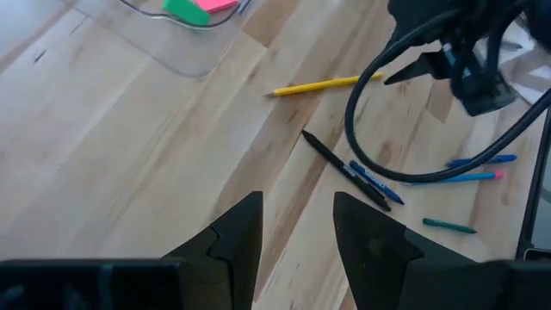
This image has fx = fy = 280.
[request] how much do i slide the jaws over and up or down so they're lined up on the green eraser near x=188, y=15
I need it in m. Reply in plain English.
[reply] Move 0.108 m left and 0.097 m up.
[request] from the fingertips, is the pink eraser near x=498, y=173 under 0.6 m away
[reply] yep
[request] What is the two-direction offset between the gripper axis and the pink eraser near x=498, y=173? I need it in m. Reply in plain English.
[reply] Shift 0.316 m right and 0.107 m down.
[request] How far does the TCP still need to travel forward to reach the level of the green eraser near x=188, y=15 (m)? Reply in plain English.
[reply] 0.239 m forward.
